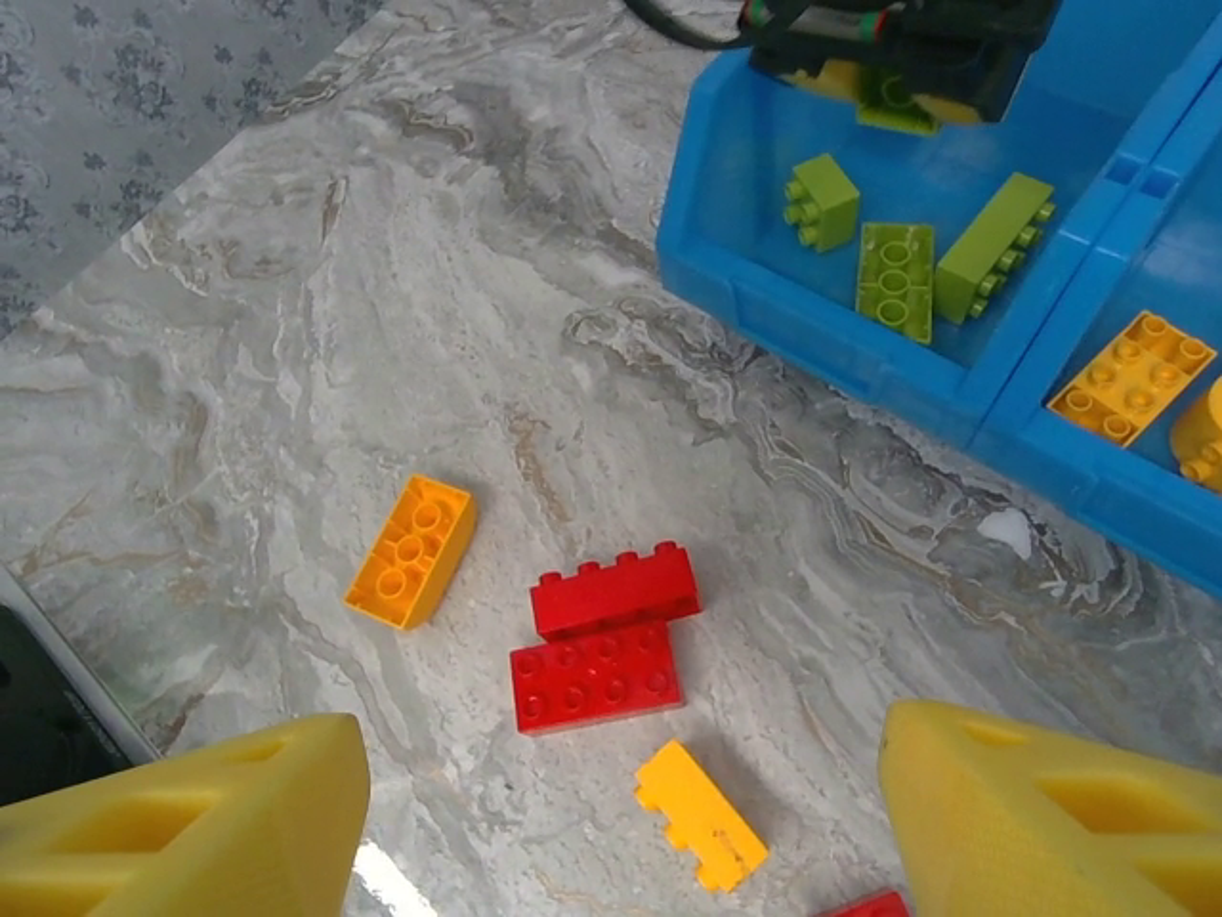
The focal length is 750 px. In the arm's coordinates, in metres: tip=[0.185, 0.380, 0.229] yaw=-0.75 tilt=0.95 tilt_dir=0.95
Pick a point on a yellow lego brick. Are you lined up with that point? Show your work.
Yellow lego brick: pixel (707, 826)
Where the gripper would land, going straight down: (722, 813)
Offset right in the picture ≈ -0.005 m
Offset up in the picture ≈ -0.003 m
Picture right, in the arm's axes = (cos(yaw), sin(yaw)) = (cos(-0.75), sin(-0.75)) = (0.732, -0.682)
Picture up, in the arm's axes = (-sin(yaw), cos(yaw)) = (0.682, 0.732)
Move = offset right · picture right + offset up · picture up = -0.005 · (0.732, -0.682) + (-0.003) · (0.682, 0.732) = (-0.006, 0.001) m
Target = tip + move = (0.185, 0.380) + (-0.006, 0.001) = (0.179, 0.381) m
Length of the move = √((-0.006)² + 0.001²) = 0.006 m
Lined up (within 0.02 m)? 0.006 < 0.02, so yes
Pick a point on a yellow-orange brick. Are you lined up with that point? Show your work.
Yellow-orange brick: pixel (1131, 383)
Where the gripper would land, going straight down: (722, 813)
Offset right in the picture ≈ 0.175 m
Offset up in the picture ≈ 0.151 m
Picture right, in the arm's axes = (cos(yaw), sin(yaw)) = (cos(-0.75), sin(-0.75)) = (0.732, -0.682)
Picture up, in the arm's axes = (-sin(yaw), cos(yaw)) = (0.682, 0.732)
Move = offset right · picture right + offset up · picture up = 0.175 · (0.732, -0.682) + 0.151 · (0.682, 0.732) = (0.231, -0.009) m
Target = tip + move = (0.185, 0.380) + (0.231, -0.009) = (0.416, 0.371) m
Length of the move = √(0.231² + (-0.009)²) = 0.231 m
Lined up (within 0.02 m)? 0.231 ≥ 0.02, so no
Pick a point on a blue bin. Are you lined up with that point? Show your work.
Blue bin: pixel (1114, 81)
Where the gripper would land, going straight down: (722, 813)
Offset right in the picture ≈ 0.218 m
Offset up in the picture ≈ 0.316 m
Picture right, in the arm's axes = (cos(yaw), sin(yaw)) = (cos(-0.75), sin(-0.75)) = (0.732, -0.682)
Picture up, in the arm's axes = (-sin(yaw), cos(yaw)) = (0.682, 0.732)
Move = offset right · picture right + offset up · picture up = 0.218 · (0.732, -0.682) + 0.316 · (0.682, 0.732) = (0.375, 0.083) m
Target = tip + move = (0.185, 0.380) + (0.375, 0.083) = (0.560, 0.463) m
Length of the move = √(0.375² + 0.083²) = 0.384 m
Lined up (within 0.02 m)? 0.384 ≥ 0.02, so no
